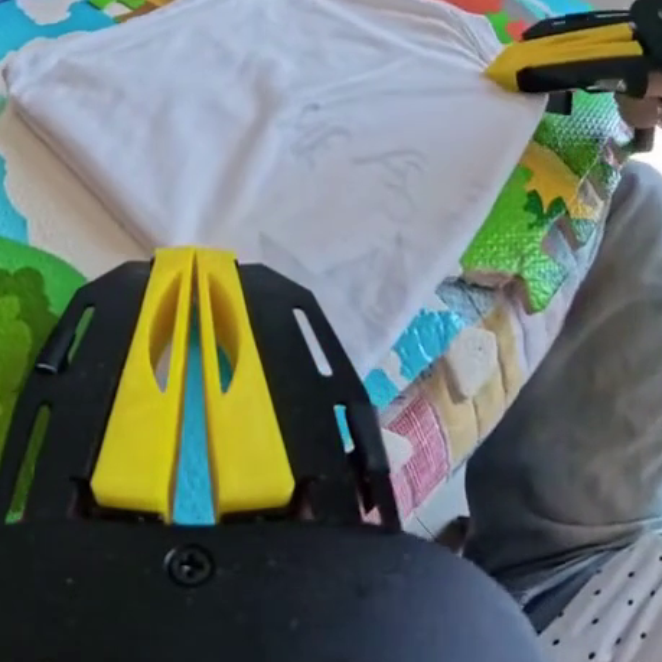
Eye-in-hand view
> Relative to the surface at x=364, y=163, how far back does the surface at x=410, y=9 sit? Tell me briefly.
That's about 0.07 m.
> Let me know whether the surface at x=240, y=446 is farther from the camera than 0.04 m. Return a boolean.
True
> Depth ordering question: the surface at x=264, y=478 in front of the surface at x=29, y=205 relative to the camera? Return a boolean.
True
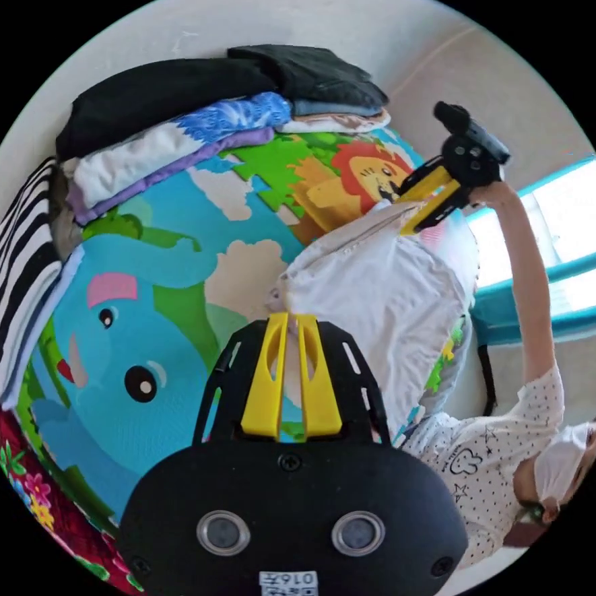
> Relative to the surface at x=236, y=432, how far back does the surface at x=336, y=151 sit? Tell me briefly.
That's about 0.32 m.
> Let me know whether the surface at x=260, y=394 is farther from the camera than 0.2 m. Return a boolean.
False
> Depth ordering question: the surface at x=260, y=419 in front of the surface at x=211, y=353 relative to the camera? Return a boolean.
True
